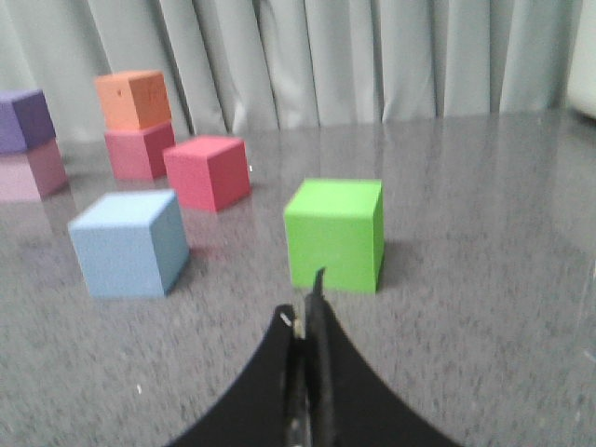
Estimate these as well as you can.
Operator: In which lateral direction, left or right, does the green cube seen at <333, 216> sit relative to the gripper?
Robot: right
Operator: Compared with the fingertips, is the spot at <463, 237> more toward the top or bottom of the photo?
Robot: top
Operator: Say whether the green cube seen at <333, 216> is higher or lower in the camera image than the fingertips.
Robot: higher
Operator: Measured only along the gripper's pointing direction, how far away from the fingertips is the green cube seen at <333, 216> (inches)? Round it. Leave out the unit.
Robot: 7
